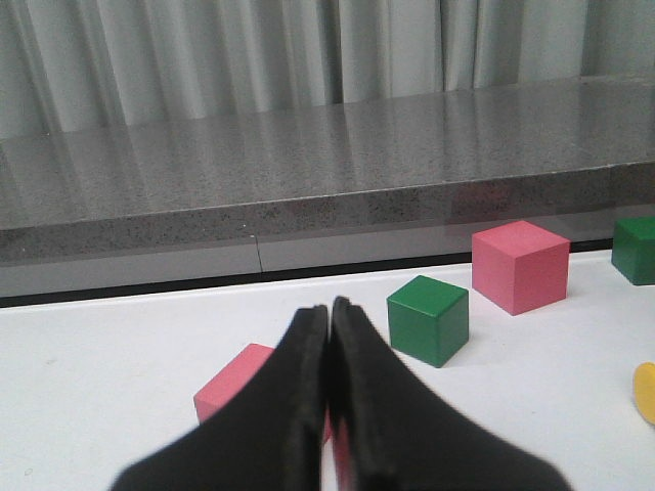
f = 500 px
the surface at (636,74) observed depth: 105 centimeters
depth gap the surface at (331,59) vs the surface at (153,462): 106 centimeters
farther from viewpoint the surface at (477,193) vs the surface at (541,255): The surface at (477,193)
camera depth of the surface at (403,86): 113 centimeters
